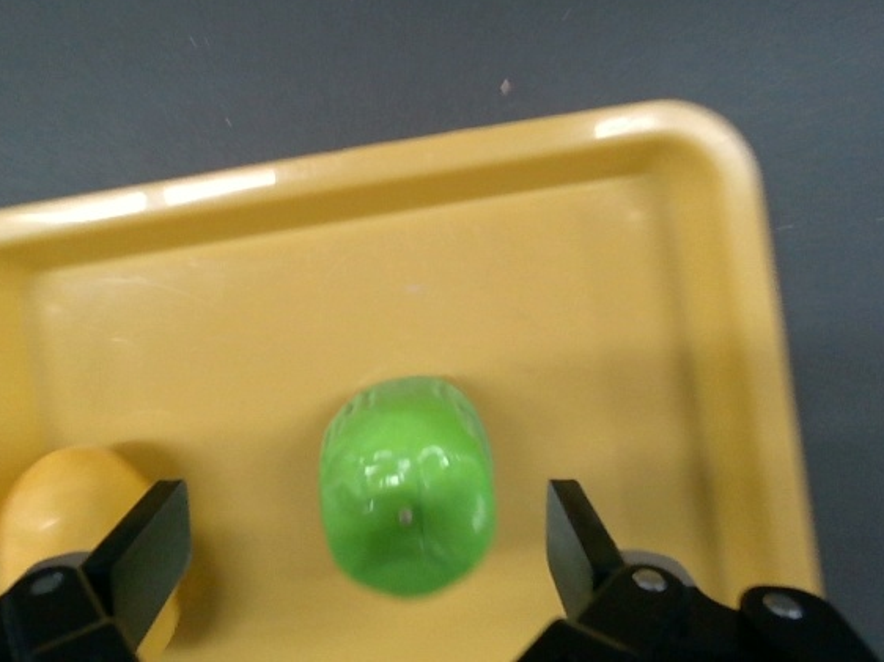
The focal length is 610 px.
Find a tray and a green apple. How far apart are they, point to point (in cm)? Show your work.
Tray: pixel (360, 302), depth ≈ 26.1 cm
Green apple: pixel (409, 486), depth ≈ 18.2 cm
Difference in the image plane ≈ 5.6 cm
Depth difference = 26.1 − 18.2 = 7.9 cm
Distance = √(difference in the image plane² + depth difference²) = √(5.6² + 7.9²) = 9.7 cm
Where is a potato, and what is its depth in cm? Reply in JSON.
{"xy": [68, 513], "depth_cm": 21.5}
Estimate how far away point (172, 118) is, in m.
0.262
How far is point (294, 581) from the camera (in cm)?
26.4
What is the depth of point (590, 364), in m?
0.260
